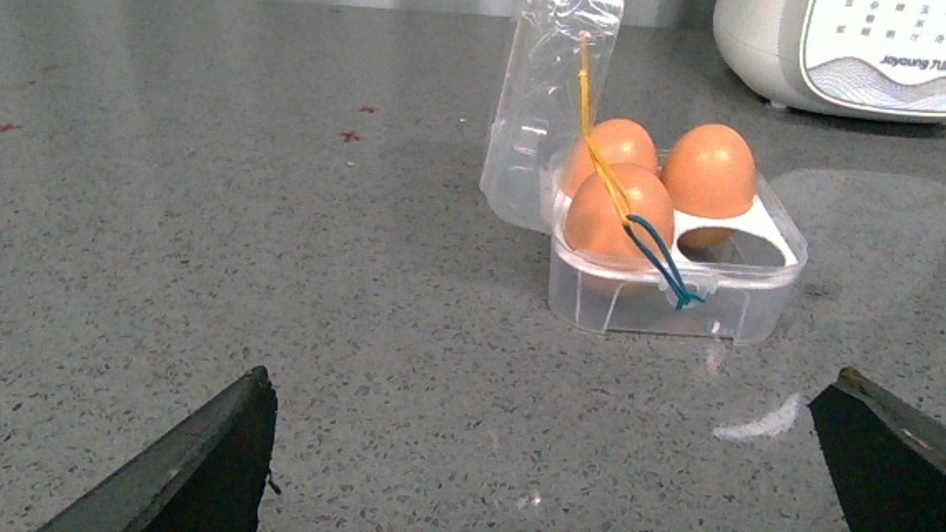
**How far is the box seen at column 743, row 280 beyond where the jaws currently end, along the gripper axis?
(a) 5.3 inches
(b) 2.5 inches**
(a)

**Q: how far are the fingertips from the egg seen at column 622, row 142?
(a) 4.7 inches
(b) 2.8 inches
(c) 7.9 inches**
(c)

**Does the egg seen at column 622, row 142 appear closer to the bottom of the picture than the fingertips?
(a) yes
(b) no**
(b)

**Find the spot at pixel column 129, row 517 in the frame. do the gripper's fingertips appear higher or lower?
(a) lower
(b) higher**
(b)

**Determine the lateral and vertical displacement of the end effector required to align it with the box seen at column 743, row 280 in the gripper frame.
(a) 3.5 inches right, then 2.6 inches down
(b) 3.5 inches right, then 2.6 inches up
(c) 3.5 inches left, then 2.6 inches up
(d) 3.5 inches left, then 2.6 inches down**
(a)

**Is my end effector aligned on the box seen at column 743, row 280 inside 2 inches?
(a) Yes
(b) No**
(b)

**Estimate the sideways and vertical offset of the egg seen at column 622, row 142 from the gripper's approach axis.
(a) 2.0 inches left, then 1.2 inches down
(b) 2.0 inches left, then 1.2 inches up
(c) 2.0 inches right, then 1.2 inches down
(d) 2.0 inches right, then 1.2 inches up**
(c)

